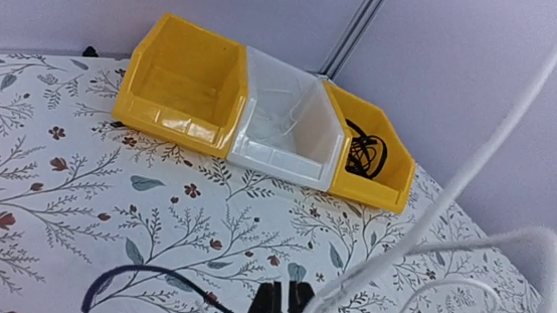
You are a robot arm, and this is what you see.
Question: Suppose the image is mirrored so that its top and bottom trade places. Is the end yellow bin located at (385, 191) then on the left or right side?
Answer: right

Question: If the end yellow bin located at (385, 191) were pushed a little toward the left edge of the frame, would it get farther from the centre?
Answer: no

